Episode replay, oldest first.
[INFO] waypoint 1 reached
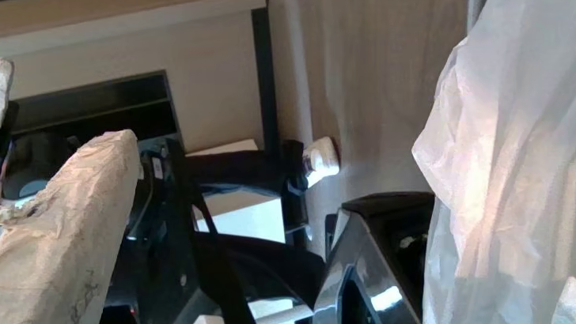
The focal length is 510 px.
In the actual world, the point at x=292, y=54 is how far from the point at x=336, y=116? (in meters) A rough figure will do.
0.4

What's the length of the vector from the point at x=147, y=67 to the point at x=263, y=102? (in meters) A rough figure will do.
0.5

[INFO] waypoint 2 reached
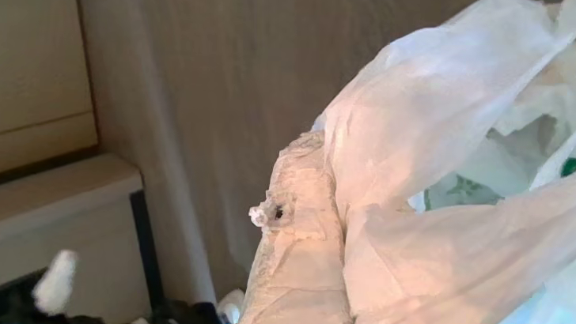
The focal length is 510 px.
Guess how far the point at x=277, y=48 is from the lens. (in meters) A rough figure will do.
1.1

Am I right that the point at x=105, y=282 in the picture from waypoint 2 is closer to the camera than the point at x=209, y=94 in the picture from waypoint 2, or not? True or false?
False

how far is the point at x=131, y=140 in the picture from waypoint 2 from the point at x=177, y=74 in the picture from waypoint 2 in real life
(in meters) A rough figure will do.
0.6

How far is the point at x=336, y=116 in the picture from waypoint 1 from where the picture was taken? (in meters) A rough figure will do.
1.4

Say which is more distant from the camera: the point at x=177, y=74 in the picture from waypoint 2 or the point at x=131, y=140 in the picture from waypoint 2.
point at x=131, y=140 in the picture from waypoint 2

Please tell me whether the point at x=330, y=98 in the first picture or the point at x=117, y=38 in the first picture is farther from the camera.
point at x=117, y=38 in the first picture

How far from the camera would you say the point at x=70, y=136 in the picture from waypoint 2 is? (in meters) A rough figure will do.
2.2

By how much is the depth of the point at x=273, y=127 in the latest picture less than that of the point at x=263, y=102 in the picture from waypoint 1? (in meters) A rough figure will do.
1.0

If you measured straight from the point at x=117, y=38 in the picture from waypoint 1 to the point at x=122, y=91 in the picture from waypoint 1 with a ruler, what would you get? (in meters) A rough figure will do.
0.2

